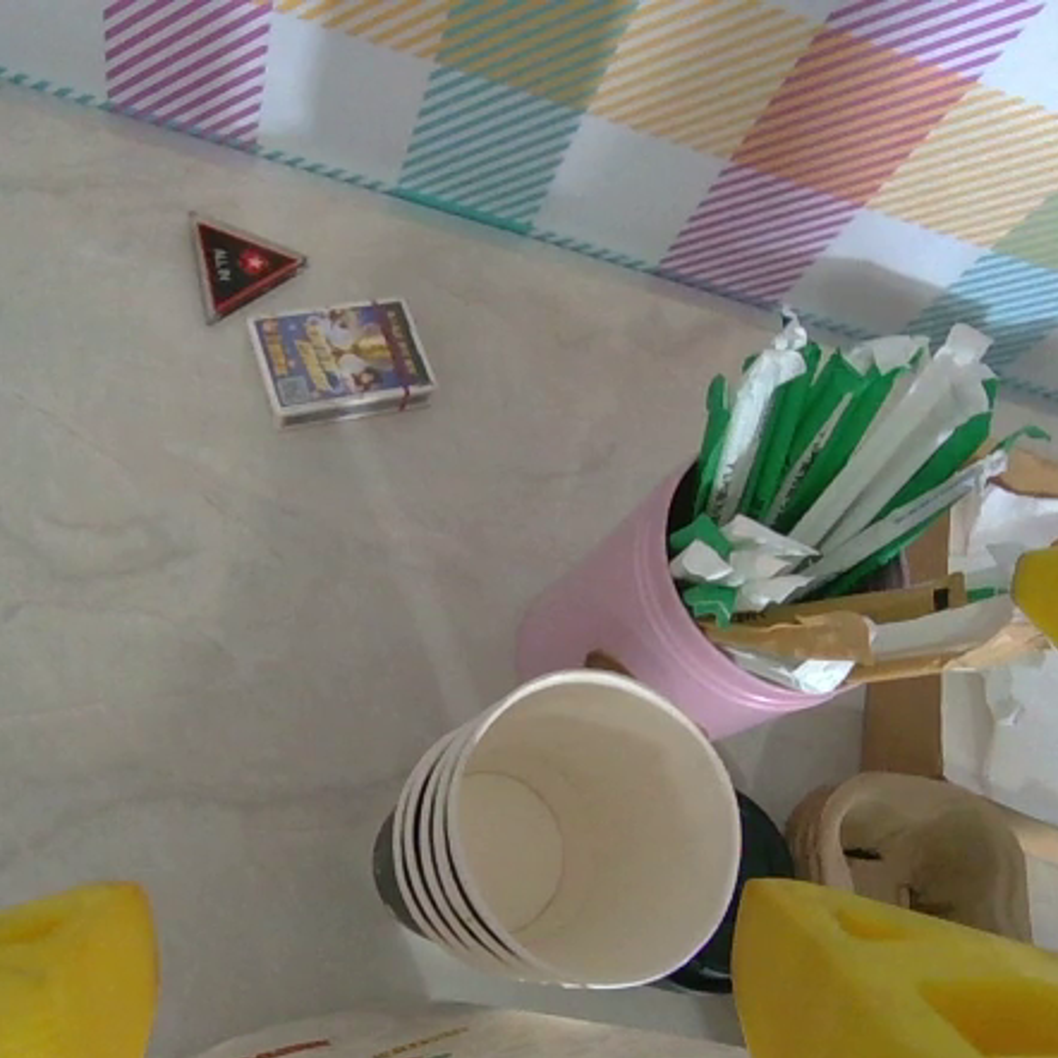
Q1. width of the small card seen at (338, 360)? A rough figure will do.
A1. 0.09 meters

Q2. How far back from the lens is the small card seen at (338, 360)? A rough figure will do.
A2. 0.49 meters

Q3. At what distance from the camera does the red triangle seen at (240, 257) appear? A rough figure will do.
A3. 0.51 meters

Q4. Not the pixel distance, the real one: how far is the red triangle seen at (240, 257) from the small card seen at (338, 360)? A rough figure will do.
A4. 0.09 meters

